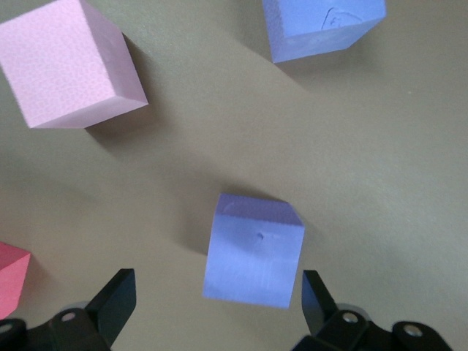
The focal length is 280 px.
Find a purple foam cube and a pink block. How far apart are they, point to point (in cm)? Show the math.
Purple foam cube: pixel (257, 234), depth ≈ 18.2 cm
Pink block: pixel (13, 257), depth ≈ 24.0 cm
Gap in the image plane ≈ 20.7 cm
Depth gap = 24.0 − 18.2 = 5.8 cm
Distance = √(gap in the image plane² + depth gap²) = √(20.7² + 5.8²) = 21.5 cm
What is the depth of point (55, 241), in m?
0.251
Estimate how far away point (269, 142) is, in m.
0.234
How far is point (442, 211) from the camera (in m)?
0.241
